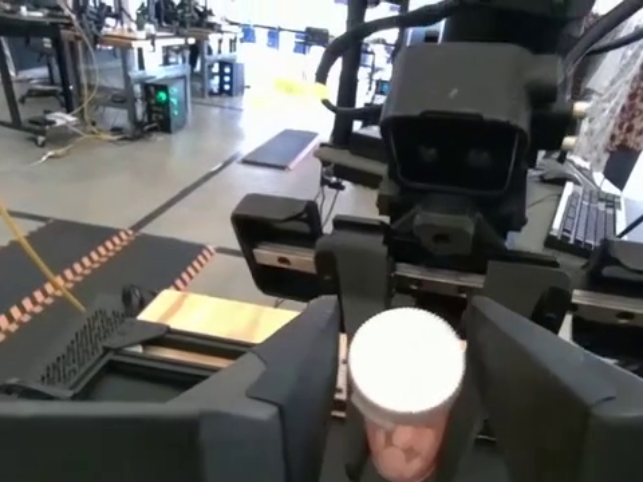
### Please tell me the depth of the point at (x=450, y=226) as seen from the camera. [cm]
Roughly 16.2 centimeters

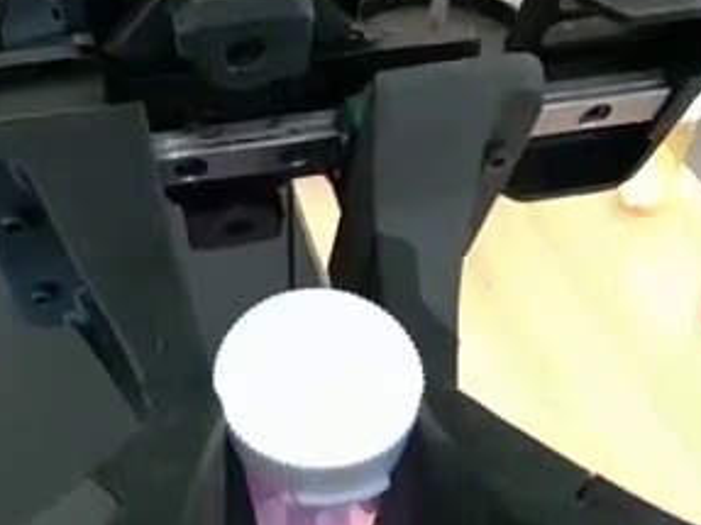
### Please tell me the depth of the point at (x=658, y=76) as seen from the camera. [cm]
Roughly 16.5 centimeters

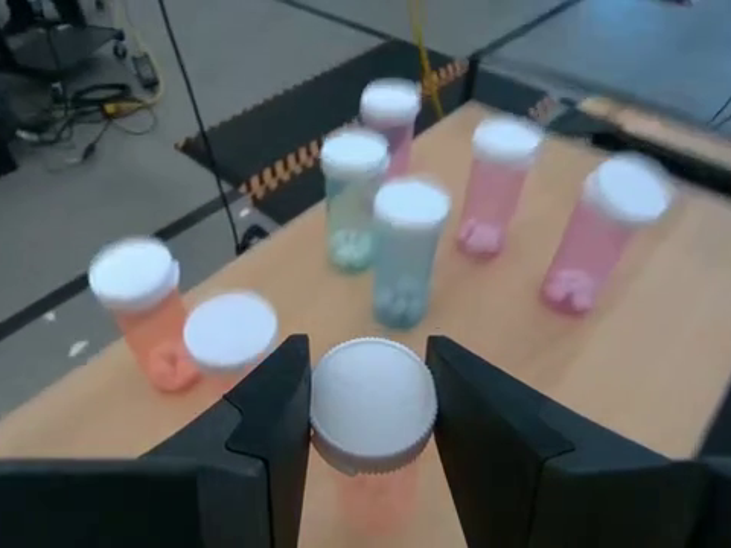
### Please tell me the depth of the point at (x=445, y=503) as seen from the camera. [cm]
Roughly 16.3 centimeters

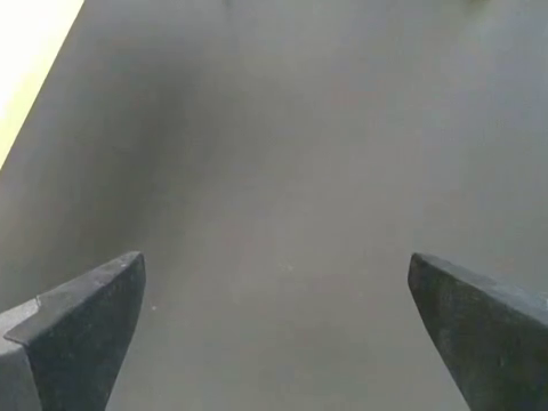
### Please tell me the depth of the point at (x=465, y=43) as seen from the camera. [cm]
Roughly 31.5 centimeters

